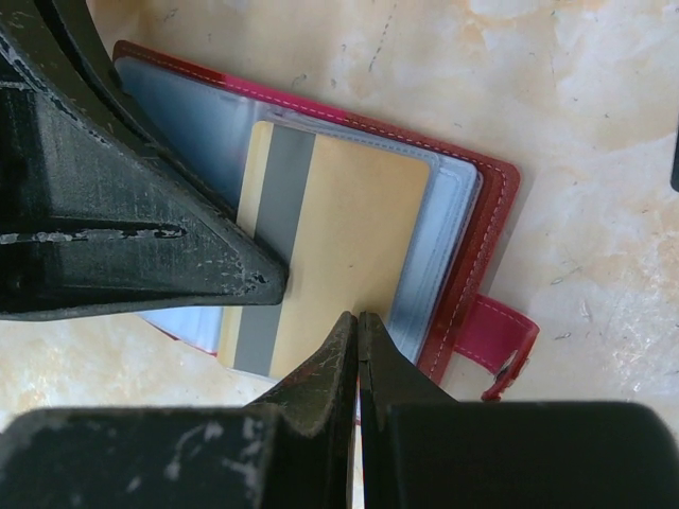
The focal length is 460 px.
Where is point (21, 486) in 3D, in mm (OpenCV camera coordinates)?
(-21, 15, 32)

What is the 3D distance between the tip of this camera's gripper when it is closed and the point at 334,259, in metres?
0.022

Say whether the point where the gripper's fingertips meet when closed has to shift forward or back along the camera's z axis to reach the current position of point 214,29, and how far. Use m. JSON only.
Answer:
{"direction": "forward", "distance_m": 0.023}

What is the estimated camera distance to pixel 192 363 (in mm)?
201

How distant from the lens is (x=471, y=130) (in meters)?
0.140

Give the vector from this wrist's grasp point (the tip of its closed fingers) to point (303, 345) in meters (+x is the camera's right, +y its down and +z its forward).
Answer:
(-0.019, 0.009, 0.009)

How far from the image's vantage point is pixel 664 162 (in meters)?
0.120

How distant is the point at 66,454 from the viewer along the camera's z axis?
0.108 feet

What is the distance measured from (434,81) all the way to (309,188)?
0.052m

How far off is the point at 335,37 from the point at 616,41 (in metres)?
0.086

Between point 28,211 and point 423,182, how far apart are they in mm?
113

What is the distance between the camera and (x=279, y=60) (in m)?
0.163

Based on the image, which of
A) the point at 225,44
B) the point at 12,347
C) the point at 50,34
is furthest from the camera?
the point at 12,347

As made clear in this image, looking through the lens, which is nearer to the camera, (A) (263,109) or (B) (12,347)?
(A) (263,109)

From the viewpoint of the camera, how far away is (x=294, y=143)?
0.147 metres

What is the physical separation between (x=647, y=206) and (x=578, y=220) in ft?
0.061

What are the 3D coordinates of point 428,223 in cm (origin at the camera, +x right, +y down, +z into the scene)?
(2.8, -1.0, 14.1)

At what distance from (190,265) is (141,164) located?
0.032 m

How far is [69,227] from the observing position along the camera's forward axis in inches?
5.16

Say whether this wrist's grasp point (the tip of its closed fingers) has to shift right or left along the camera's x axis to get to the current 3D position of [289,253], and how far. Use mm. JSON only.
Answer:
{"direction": "left", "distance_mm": 24}

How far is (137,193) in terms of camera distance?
0.434ft

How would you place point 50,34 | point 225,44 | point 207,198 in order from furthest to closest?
point 225,44
point 207,198
point 50,34

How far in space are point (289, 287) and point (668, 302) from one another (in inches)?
4.54

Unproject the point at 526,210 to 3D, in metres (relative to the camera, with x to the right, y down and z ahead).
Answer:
(0.057, -0.013, 0.137)

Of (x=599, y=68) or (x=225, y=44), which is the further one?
(x=225, y=44)

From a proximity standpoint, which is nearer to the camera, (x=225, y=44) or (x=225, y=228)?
(x=225, y=228)

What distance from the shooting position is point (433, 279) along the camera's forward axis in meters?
0.143
